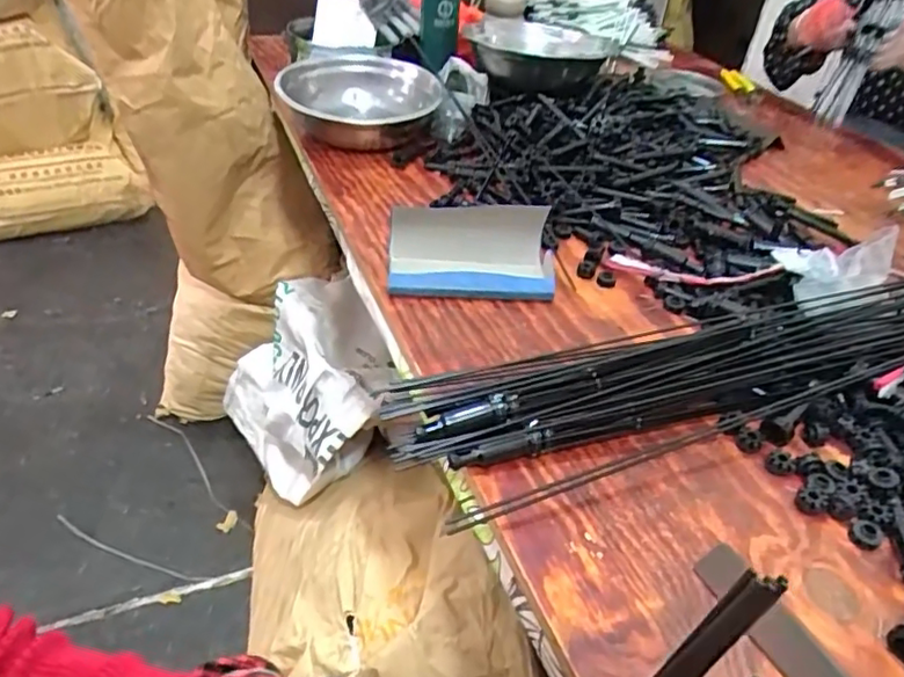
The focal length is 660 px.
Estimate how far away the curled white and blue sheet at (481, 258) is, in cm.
65.2
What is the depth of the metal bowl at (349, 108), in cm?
94.7
